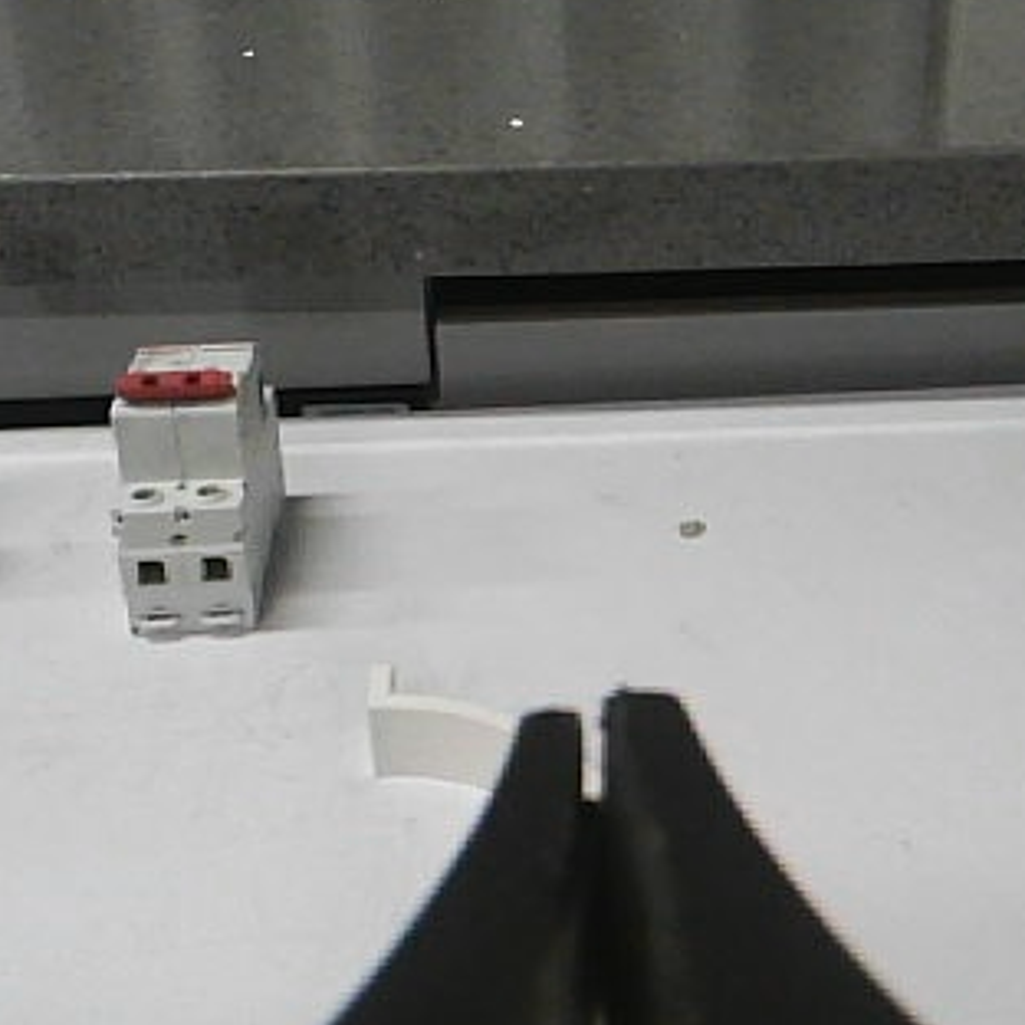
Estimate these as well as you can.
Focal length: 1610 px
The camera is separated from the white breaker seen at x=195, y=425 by 0.455m.
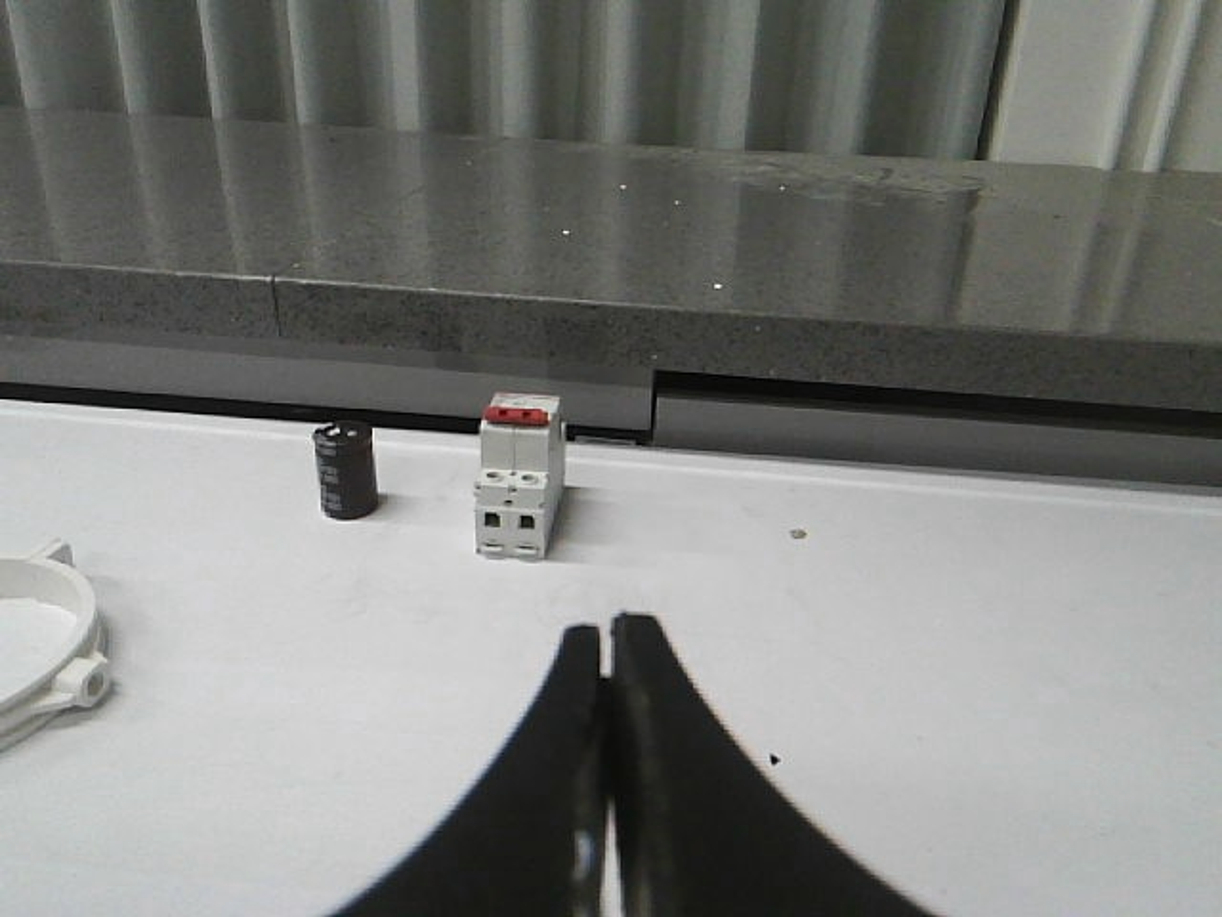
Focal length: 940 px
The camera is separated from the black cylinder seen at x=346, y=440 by 0.481m.
